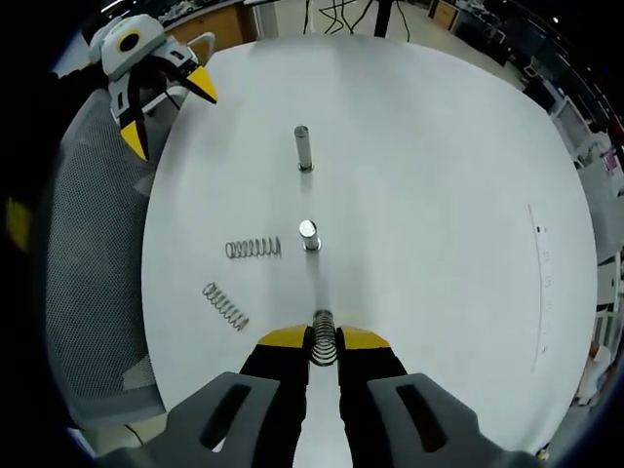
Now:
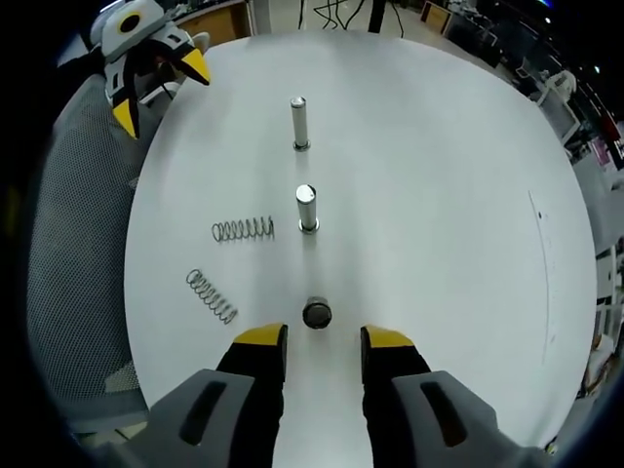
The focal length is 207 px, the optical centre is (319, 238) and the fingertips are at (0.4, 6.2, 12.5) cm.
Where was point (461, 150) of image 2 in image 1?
[461, 165]
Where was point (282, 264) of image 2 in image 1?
[288, 279]
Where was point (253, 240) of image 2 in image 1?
[262, 258]
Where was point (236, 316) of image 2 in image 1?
[247, 324]
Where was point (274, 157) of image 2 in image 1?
[280, 177]
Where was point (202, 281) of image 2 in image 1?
[217, 293]
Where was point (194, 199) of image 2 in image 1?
[207, 216]
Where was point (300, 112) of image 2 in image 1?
[303, 139]
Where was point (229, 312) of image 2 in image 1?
[242, 321]
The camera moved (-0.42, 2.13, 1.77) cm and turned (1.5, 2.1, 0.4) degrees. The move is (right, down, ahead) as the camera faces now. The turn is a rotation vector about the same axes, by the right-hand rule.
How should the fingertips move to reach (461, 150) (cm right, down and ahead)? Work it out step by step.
Match in image 1: (461, 165)
Lens distortion: too large to triangulate
Depth by eye ≈ 20.1 cm
Right of the camera ≈ 18.1 cm
Down from the camera ≈ -11.2 cm
From the fingertips = (right, down, depth) - fingertips = (18.1, -11.2, 20.1) - (0.4, 6.2, 12.5) = (17.7, -17.4, 7.6) cm
Is that point where the fingertips would close? no
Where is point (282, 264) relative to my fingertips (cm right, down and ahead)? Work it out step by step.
Match in image 1: (288, 279)
Lens distortion: small
Without the rotation = (288, 279) rotated by (-1.5, -2.1, -0.4) degrees = (280, 285)
Parallax in y = 285 - 264 = 21 px
Pixels from centre = 285 - 238 = 47 px
Depth = (focal length * move down - pixels from centre * move ahead) / parallax = (207 * 2.13 - 47 * 1.77) / 21 = (440.91 - 83.19) / 21 = 357.72 / 21 = 17.0 cm
Right of the camera ≈ -3.2 cm
Down from the camera ≈ 2.2 cm
From the fingertips = (right, down, depth) - fingertips = (-3.2, 2.2, 17.0) - (0.4, 6.2, 12.5) = (-3.6, -4.0, 4.5) cm
Is that point where the fingertips would close? no
